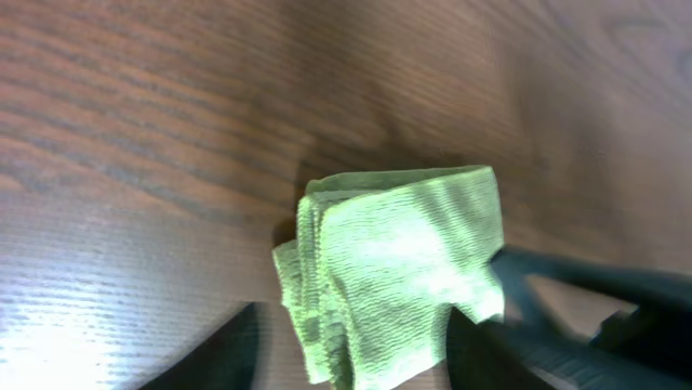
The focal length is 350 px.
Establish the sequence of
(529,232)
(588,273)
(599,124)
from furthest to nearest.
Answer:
(599,124), (529,232), (588,273)

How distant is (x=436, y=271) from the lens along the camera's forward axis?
0.21 meters

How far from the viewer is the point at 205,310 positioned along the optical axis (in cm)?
19.5

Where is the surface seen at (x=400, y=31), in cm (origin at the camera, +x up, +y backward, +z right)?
(11.3, -24.1, 3.6)

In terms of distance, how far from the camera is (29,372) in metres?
0.16

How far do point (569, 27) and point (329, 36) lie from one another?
237 mm

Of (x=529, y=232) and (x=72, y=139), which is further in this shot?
(x=529, y=232)

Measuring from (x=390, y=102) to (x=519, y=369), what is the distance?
203mm

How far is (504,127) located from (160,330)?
278 mm

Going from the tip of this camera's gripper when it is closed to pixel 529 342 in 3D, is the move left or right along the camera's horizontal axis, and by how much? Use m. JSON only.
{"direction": "right", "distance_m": 0.054}

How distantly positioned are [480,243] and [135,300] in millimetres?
203

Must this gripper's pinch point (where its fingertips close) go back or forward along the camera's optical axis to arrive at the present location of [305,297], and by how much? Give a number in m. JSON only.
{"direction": "forward", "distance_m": 0.090}

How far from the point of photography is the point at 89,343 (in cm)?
17.3

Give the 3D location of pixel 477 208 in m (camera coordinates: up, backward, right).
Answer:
(-0.008, -0.227, 0.083)

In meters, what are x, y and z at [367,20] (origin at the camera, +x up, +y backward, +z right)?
(0.115, -0.230, 0.012)

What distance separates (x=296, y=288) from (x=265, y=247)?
3.4 centimetres

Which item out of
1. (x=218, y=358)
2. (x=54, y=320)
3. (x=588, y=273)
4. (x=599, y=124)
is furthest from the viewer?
(x=599, y=124)

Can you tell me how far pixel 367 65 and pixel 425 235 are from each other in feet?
0.38

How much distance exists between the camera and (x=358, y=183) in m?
0.22

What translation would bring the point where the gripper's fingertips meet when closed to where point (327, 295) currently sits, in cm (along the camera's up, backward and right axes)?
(-1.9, -9.1, -1.1)

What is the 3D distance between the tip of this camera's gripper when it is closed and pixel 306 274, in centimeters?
9.5

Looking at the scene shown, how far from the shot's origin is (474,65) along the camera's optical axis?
0.883ft

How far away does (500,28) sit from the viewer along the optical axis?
10.99 inches

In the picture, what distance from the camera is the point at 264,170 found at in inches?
8.09

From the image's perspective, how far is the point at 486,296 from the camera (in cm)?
23.1

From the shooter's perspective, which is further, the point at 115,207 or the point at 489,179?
the point at 489,179
